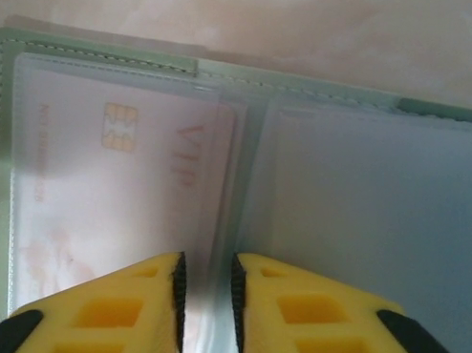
To center on the sage-green card holder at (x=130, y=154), the arm must translate left.
The forward distance from the fingertips along the approach axis to the sage-green card holder is 1.2 centimetres.
The gripper's vertical error to the sage-green card holder, expressed in its own frame, is 2.7 centimetres up.
